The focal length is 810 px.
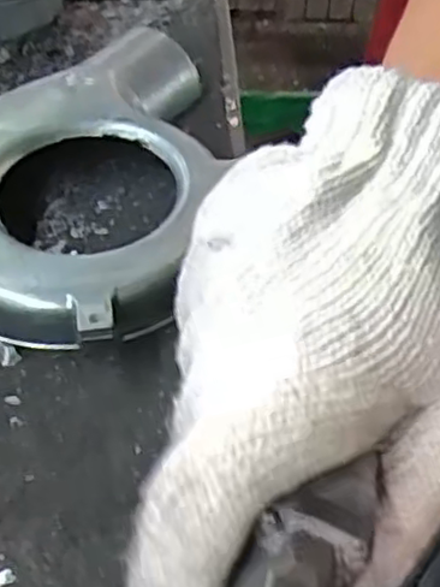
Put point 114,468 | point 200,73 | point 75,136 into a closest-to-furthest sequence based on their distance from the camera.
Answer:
1. point 114,468
2. point 75,136
3. point 200,73

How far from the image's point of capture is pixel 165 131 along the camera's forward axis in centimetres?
39.1

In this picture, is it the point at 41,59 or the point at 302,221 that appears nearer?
the point at 302,221

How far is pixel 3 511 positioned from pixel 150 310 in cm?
10.0

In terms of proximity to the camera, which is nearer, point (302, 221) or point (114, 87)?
point (302, 221)

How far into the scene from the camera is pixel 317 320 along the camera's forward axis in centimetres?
17.0

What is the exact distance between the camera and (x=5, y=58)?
1.574 ft

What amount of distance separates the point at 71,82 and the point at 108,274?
0.131 metres

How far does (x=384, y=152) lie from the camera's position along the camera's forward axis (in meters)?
0.198

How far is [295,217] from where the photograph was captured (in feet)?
0.611

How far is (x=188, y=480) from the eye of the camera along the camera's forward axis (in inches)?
6.18

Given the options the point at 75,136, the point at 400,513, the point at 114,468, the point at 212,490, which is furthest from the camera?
the point at 75,136

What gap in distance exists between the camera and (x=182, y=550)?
0.156m

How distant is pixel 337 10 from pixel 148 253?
141.8 centimetres

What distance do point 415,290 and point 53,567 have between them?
6.82 inches

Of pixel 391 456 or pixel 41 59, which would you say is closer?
pixel 391 456

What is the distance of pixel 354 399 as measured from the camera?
0.166 metres

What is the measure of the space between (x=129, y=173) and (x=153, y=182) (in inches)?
0.50

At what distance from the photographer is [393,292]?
17.3 cm

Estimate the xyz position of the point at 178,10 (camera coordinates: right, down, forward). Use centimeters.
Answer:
(-2.5, -17.3, 51.7)

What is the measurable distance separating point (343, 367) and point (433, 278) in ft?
0.100

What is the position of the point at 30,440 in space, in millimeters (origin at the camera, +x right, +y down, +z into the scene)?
(-73, 57, 313)

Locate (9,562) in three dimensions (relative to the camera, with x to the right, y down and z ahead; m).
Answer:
(-0.074, 0.094, 0.280)
